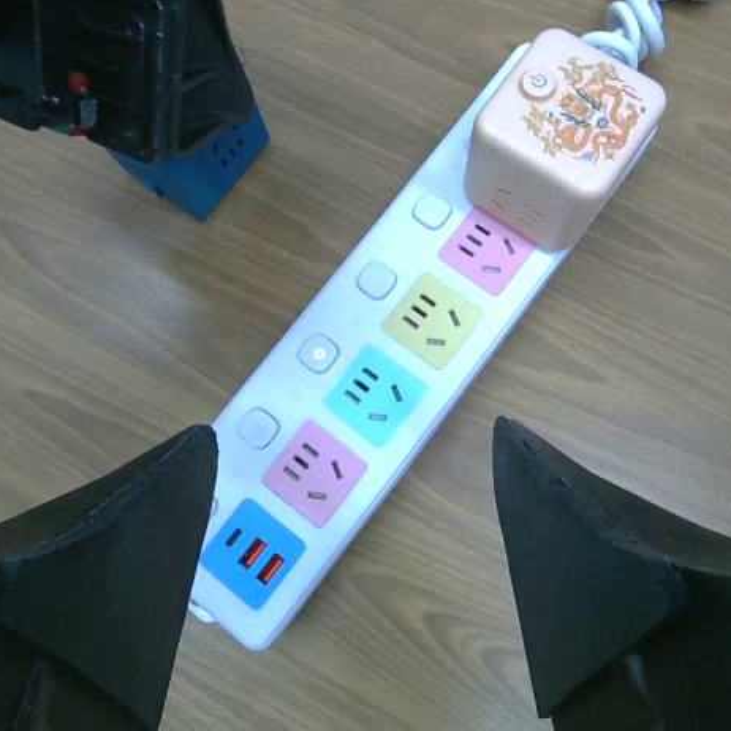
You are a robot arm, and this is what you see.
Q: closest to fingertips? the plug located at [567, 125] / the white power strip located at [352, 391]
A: the white power strip
